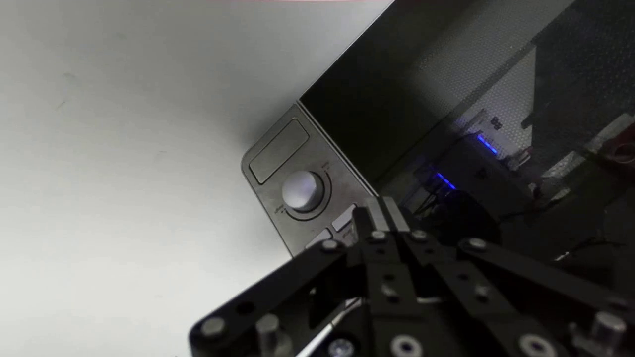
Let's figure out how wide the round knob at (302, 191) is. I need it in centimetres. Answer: Somewhere near 3.3 centimetres.
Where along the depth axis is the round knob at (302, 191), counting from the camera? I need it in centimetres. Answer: That's 25.1 centimetres.
